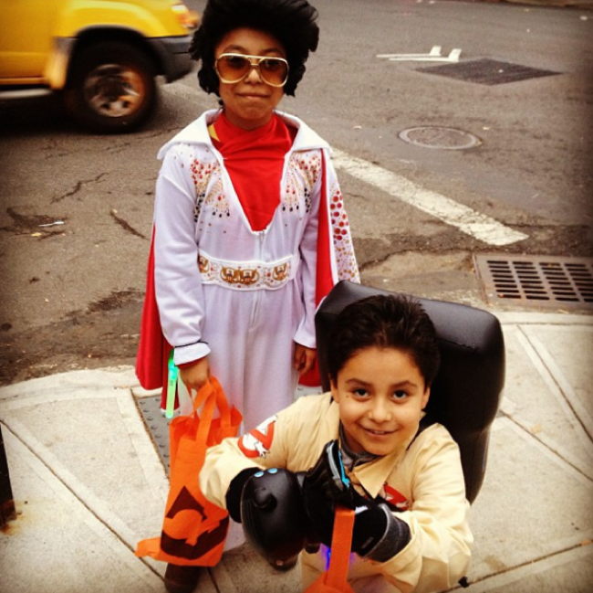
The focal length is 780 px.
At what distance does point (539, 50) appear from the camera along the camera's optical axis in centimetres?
1212

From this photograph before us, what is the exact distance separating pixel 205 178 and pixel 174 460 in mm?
858

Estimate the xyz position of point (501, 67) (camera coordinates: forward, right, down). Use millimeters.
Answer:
(10953, 2886, -3227)

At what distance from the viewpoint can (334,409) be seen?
80.5 inches

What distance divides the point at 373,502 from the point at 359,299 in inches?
26.3

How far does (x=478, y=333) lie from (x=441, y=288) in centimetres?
300

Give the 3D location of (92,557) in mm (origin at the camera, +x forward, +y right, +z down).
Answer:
(2783, -730, 934)

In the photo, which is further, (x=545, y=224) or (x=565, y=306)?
(x=545, y=224)

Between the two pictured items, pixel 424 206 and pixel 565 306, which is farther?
pixel 424 206

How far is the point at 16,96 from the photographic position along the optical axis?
7016 mm

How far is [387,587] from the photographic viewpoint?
2.13 metres

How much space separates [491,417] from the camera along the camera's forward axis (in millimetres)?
2119

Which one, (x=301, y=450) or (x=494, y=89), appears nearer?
(x=301, y=450)

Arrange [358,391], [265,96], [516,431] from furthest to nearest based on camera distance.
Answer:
1. [516,431]
2. [265,96]
3. [358,391]

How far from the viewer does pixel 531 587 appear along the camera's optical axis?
2.73 m

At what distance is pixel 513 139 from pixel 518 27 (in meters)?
7.55

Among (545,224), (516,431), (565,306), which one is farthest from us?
(545,224)

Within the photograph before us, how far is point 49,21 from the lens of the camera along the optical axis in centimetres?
681

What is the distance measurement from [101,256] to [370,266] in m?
1.82

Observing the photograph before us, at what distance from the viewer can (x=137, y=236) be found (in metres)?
5.52

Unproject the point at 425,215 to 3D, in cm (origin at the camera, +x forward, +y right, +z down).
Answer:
(599, 100, -63)

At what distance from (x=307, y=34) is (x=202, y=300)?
0.85 metres

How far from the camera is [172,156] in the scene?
227 centimetres
